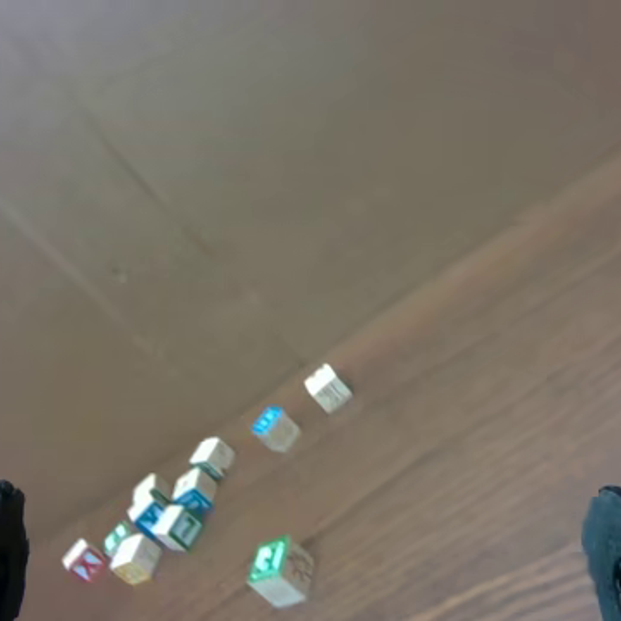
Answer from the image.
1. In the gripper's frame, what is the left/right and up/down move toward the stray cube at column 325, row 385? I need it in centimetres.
0.4 cm to the right, 21.3 cm down
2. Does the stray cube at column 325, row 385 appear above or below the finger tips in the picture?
Above
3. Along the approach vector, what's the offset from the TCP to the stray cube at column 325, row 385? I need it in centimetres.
Roughly 37.7 cm
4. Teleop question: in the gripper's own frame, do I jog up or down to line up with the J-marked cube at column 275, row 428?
Down
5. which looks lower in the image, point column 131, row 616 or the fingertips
Point column 131, row 616
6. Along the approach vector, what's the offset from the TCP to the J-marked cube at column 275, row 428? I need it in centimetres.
Roughly 36.6 cm
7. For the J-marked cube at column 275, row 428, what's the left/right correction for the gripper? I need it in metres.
0.043 m to the left
